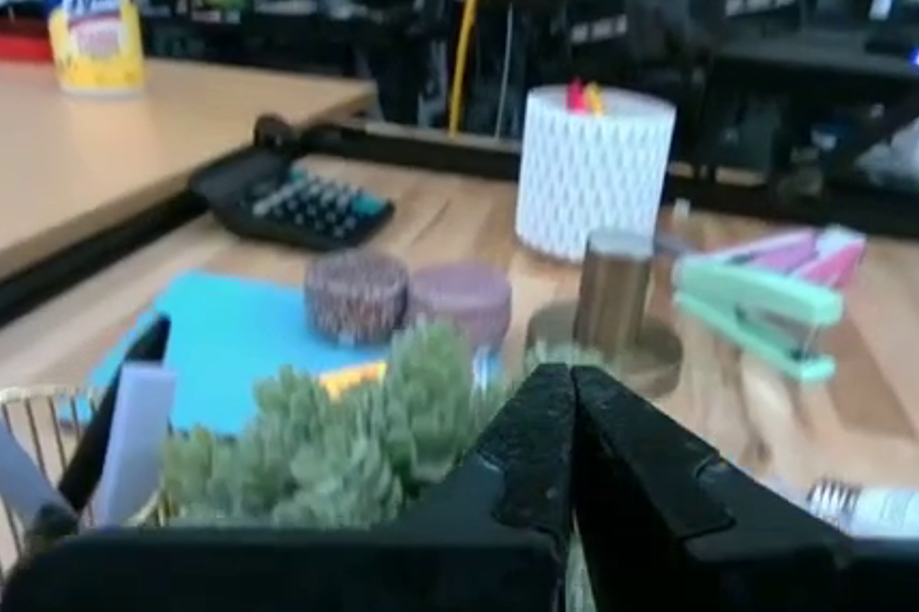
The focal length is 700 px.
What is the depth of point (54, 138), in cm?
76.9
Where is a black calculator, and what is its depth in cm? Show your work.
Position in the image: (277, 204)
Edge pixels: (203, 169), (366, 241)
Size in pixels = √((366 - 203)² + (241 - 169)²) = 178 px
True size ≈ 15.1 cm
Depth = focal length · true size / size in pixels = 700 · 15.1 / 178 = 59.4 cm
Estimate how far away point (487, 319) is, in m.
0.396
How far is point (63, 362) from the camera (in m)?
0.385
